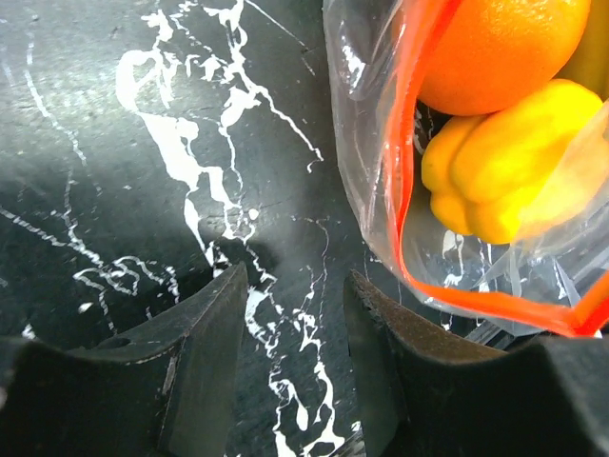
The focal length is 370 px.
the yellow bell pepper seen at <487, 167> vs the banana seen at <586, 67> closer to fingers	The yellow bell pepper.
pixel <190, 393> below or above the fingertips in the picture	Below.
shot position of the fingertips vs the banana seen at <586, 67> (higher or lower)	Lower.
